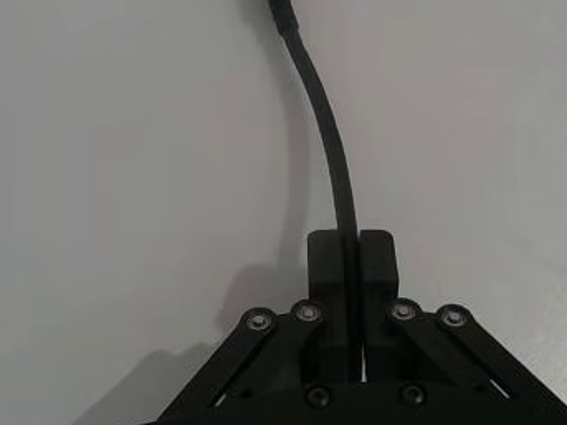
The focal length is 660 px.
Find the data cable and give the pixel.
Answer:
(326, 138)

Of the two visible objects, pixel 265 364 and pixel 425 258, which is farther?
pixel 425 258

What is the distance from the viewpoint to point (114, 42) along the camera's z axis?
0.662 feet

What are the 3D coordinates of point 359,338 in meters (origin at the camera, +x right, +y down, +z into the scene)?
(0.018, 0.029, 0.152)

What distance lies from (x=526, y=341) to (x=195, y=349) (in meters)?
0.087

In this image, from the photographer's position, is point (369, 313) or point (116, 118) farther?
point (116, 118)

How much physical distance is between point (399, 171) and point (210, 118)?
57 mm

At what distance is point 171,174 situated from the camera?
18.5 centimetres

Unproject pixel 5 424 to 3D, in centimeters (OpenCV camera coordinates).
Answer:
(-6.5, 5.0, 15.7)

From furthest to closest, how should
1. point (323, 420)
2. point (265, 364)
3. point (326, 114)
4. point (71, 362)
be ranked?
point (326, 114), point (71, 362), point (265, 364), point (323, 420)

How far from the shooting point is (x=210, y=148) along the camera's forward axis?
189 millimetres

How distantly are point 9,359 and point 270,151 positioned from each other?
0.285 ft

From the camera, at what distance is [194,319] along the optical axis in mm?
169

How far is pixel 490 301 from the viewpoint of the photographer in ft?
0.572

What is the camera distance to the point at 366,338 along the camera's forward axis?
14.9 centimetres

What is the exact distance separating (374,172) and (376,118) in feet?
0.061

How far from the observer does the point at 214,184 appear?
184 millimetres

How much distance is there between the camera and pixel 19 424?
0.517 feet
